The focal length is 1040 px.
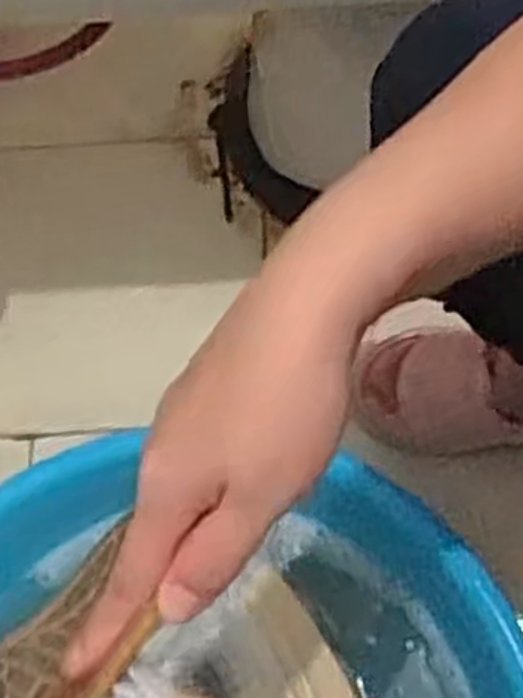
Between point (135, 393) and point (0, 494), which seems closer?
point (0, 494)

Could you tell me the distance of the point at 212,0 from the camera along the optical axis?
0.640 meters

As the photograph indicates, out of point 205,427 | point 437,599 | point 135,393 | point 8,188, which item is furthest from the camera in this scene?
point 8,188

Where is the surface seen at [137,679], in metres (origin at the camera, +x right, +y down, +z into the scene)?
(-0.042, 0.111, 0.376)

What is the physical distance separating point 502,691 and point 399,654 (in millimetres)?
83

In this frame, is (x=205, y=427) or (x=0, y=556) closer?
(x=205, y=427)

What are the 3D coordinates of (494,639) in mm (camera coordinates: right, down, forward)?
(152, 187, 698)

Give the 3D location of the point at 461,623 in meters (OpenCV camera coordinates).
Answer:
(0.132, 0.177, 0.701)

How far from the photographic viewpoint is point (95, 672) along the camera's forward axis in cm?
37.9

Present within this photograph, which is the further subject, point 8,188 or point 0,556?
point 8,188

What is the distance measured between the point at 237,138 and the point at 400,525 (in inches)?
19.49

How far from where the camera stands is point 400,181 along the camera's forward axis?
1.147ft

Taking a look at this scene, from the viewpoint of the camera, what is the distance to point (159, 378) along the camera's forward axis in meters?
0.934

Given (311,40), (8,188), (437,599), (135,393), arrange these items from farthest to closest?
1. (8,188)
2. (135,393)
3. (311,40)
4. (437,599)

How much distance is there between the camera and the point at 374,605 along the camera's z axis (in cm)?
74.7

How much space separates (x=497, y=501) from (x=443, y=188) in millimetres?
554

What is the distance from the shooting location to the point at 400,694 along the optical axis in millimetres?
730

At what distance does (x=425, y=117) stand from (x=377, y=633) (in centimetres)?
47.1

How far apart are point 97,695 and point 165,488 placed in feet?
0.247

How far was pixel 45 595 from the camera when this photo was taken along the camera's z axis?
787 millimetres

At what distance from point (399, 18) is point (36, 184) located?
0.527 metres

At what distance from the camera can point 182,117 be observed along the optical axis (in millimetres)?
1043

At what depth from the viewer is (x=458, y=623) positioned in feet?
2.298
